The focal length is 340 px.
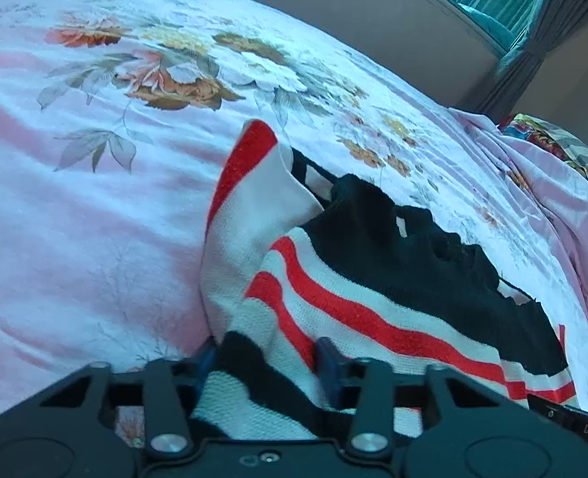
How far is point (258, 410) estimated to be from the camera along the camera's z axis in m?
0.111

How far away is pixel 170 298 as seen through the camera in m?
0.155

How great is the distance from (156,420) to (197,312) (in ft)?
0.320

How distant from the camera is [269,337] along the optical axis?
133 millimetres

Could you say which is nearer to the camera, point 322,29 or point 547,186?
point 547,186

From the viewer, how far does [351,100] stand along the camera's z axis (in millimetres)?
494

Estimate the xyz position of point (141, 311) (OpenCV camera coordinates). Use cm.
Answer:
(-7.0, 3.3, 14.3)

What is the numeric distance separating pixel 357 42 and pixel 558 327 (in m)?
1.607

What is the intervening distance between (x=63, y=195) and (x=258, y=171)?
116mm

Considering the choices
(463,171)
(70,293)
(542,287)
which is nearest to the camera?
(70,293)

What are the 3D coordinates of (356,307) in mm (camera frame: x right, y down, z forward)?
(35, 38, 186)

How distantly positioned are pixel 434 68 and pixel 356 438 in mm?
1932

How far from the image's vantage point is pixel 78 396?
7.3 cm

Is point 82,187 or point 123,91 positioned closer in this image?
point 82,187

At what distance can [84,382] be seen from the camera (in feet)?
0.251

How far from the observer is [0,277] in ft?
0.375

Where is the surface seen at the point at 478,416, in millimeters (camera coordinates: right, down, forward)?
(43, 39, 61)

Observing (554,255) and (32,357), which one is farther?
(554,255)

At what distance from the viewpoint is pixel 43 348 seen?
0.108 metres

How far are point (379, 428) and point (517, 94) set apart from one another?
2019 mm

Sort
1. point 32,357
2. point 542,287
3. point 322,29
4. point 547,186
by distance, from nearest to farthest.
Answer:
point 32,357 < point 542,287 < point 547,186 < point 322,29

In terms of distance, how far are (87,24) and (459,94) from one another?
184.9 cm

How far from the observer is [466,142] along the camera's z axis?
78.1 cm
